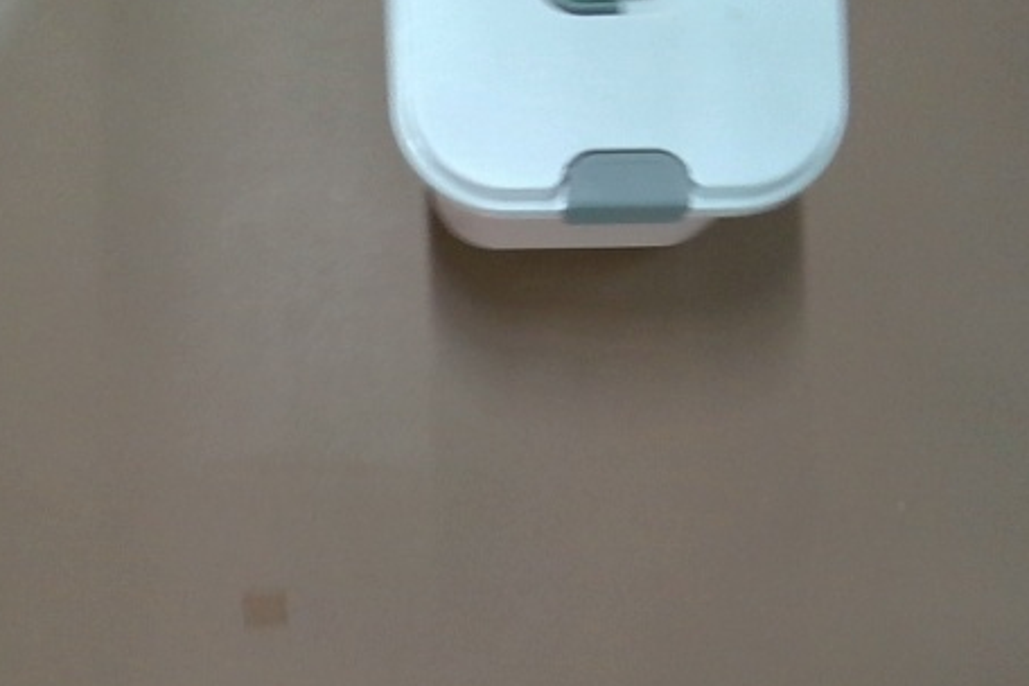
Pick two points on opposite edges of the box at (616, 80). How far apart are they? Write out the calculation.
Real span ≈ 24.0 cm
Edges: (389, 80), (845, 80)
Apparent span = 845 − 389 = 456 px
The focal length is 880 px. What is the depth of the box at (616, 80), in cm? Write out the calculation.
Distance = focal length × real span / apparent span = 880 × 24.0 / 456 = 46.3 cm
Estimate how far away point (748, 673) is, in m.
0.573
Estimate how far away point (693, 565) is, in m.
0.582
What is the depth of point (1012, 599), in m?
0.572
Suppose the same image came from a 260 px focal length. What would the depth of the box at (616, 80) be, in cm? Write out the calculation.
Distance = focal length × real span / apparent span = 260 × 24.0 / 456 = 13.7 cm
